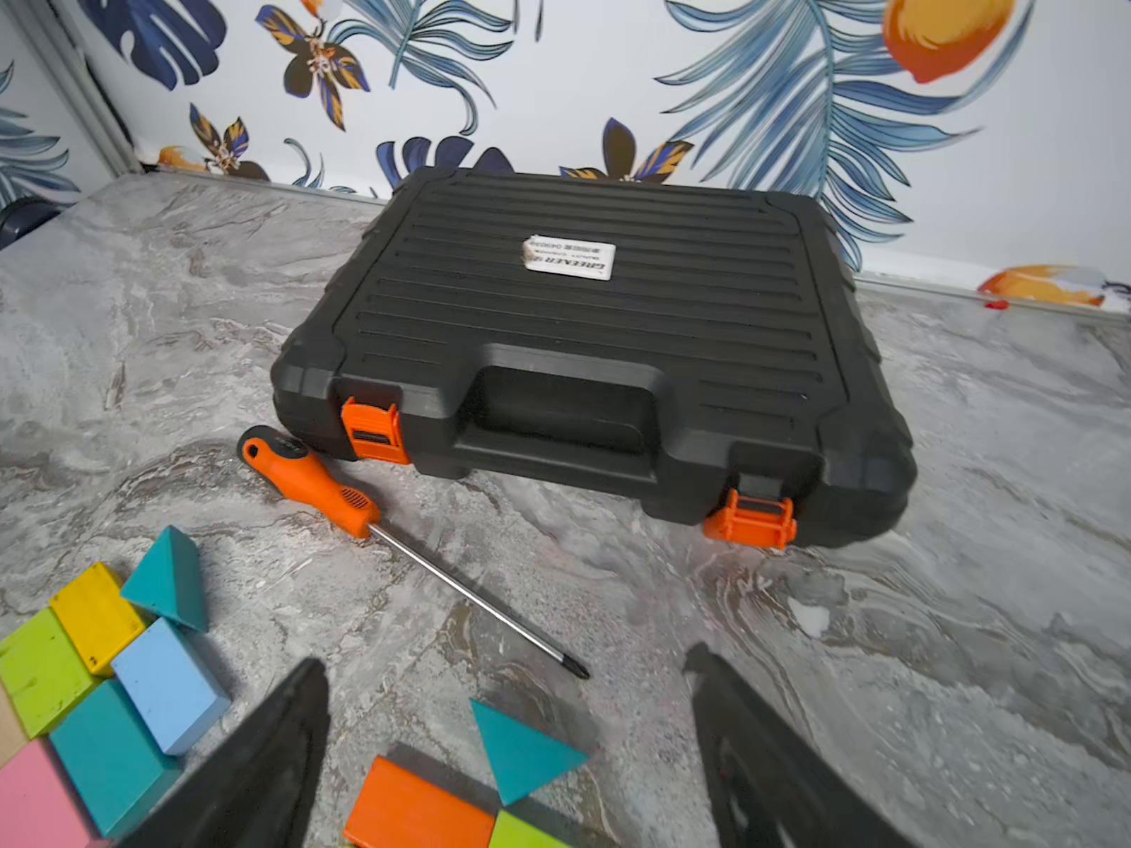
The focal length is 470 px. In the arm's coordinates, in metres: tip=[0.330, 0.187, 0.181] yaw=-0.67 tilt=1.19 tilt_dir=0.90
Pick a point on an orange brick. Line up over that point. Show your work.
Orange brick: pixel (419, 808)
Going straight down, the gripper lands at: (521, 781)
Gap right in the image ≈ -0.044 m
Gap up in the image ≈ -0.007 m
Image right, in the arm's axes = (cos(yaw), sin(yaw)) = (cos(-0.67), sin(-0.67)) = (0.784, -0.621)
Image up, in the arm's axes = (-sin(yaw), cos(yaw)) = (0.621, 0.784)
Move = gap right * image right + gap up * image up = -0.044 * (0.784, -0.621) + (-0.007) * (0.621, 0.784) = (-0.039, 0.022) m
Goal = tip + move = (0.330, 0.187) + (-0.039, 0.022) = (0.291, 0.209) m
Length of the move = sqrt((-0.039)^2 + 0.022^2) = 0.045 m
Lined up already (within 0.02 m)? 0.045 >= 0.02, so no
